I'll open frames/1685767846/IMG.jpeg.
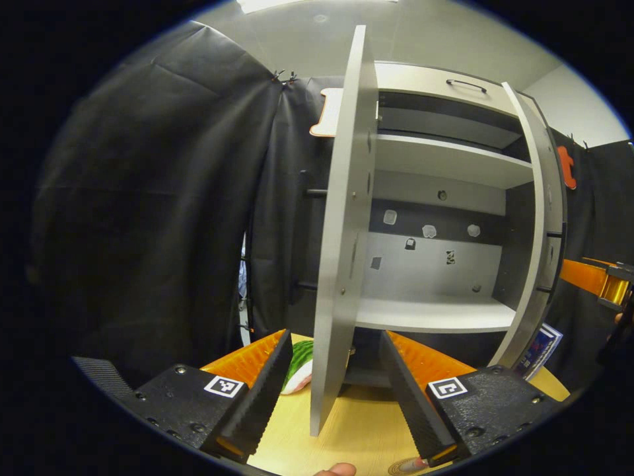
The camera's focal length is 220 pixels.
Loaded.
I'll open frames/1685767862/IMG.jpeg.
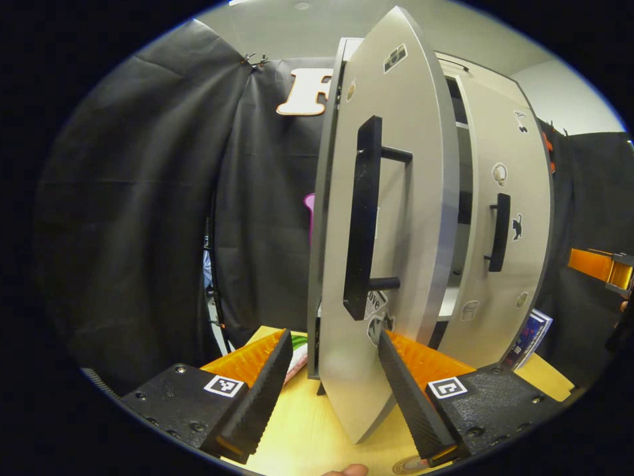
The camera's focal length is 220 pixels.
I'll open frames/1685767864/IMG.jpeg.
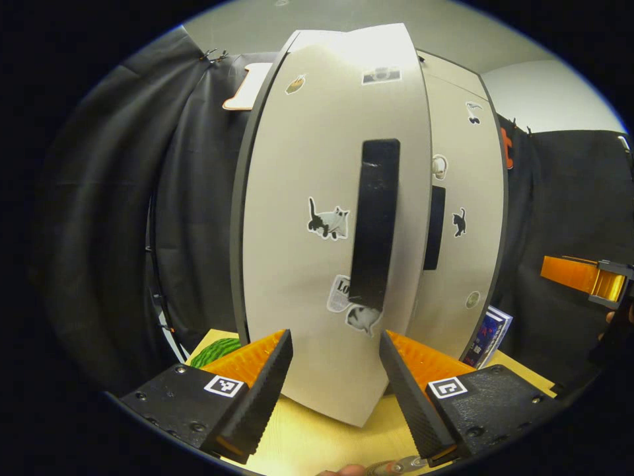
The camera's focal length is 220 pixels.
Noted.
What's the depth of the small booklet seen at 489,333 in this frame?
Around 0.332 metres.
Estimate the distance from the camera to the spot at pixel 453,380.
0.056 metres, roughly.
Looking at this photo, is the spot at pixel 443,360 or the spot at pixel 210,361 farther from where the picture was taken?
That's the spot at pixel 210,361.
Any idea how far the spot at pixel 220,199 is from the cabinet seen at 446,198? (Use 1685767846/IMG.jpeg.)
Estimated: 0.705 metres.
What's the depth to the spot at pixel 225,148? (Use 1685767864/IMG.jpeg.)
I'd estimate 0.604 metres.
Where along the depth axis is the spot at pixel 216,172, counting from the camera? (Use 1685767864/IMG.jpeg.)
Estimated at 0.620 metres.
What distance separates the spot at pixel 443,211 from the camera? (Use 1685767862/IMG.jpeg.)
About 0.097 metres.
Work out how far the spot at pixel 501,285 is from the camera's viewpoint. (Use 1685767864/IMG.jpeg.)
Close to 0.526 metres.
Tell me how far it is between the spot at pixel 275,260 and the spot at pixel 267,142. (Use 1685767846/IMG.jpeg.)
Around 0.526 metres.
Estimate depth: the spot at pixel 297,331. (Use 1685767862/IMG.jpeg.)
Around 0.793 metres.
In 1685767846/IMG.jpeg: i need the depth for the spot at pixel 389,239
It's 0.644 metres away.
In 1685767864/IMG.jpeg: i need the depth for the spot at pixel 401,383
I'd estimate 0.076 metres.
